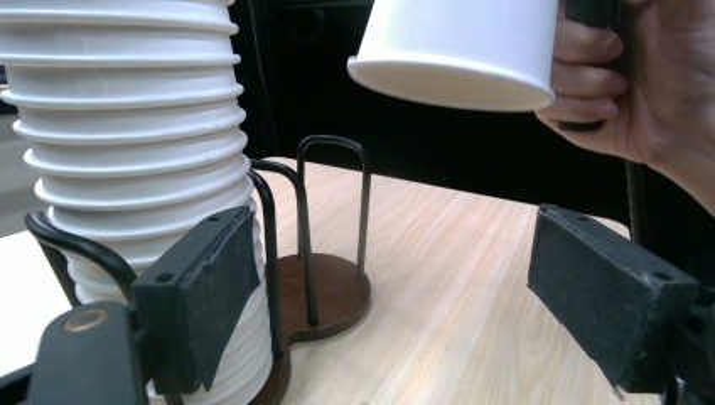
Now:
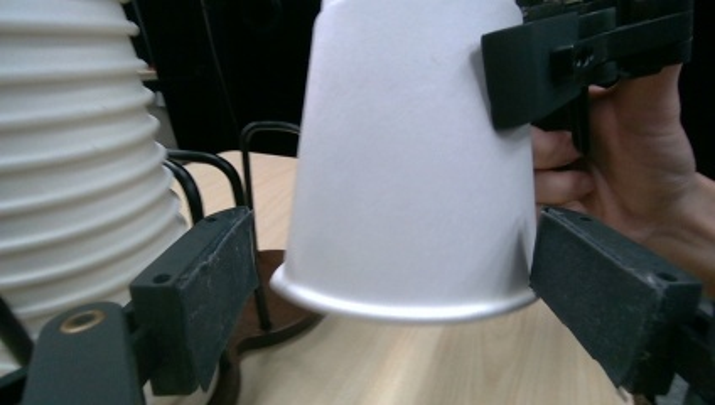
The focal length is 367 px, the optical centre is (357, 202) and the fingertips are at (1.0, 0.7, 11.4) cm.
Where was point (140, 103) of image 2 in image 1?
[238, 122]
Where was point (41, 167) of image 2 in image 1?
[168, 172]
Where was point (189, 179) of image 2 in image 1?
[265, 187]
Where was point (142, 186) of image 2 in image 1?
[231, 192]
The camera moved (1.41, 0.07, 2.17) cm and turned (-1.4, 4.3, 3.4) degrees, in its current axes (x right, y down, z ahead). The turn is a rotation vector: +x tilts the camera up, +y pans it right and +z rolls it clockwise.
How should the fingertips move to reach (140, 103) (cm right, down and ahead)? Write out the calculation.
In image 1: (238, 122)
Lens distortion: small
Without the rotation = (238, 122) rotated by (1.4, -4.3, -3.4) degrees = (201, 118)
Disparity in x = 201 - 140 = 61 px
Pixels from centre = 201 - 357 = -156 px
Depth = (focal length × move right - pixels from centre × move ahead) / disparity = (367 × 1.41 - (-156) × 2.17) / 61 = (517.47 - (-338.52)) / 61 = 855.99 / 61 = 14.0 cm
Right of the camera = (x - centre x) × depth / focal length = (140 - 357) × 14.0 / 367 = -8.3 cm
Down from the camera = (y - centre y) × depth / focal length = (103 - 202) × 14.0 / 367 = -3.8 cm
From the fingertips = (right, down, depth) - fingertips = (-8.3, -3.8, 14.0) - (1.0, 0.7, 11.4) = (-9.3, -4.5, 2.6) cm
Between the fingers? no
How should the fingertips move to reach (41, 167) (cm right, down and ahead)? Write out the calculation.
In image 1: (168, 172)
Lens distortion: small
Without the rotation = (168, 172) rotated by (1.4, -4.3, -3.4) degrees = (129, 174)
Disparity in x = 129 - 41 = 88 px
Pixels from centre = 129 - 357 = -228 px
Depth = (focal length × move right - pixels from centre × move ahead) / disparity = (367 × 1.41 - (-228) × 2.17) / 88 = (517.47 - (-494.76)) / 88 = 1012.23 / 88 = 11.5 cm
Right of the camera = (x - centre x) × depth / focal length = (41 - 357) × 11.5 / 367 = -9.9 cm
Down from the camera = (y - centre y) × depth / focal length = (167 - 202) × 11.5 / 367 = -1.1 cm
From the fingertips = (right, down, depth) - fingertips = (-9.9, -1.1, 11.5) - (1.0, 0.7, 11.4) = (-10.9, -1.8, 0.1) cm
Between the fingers? no
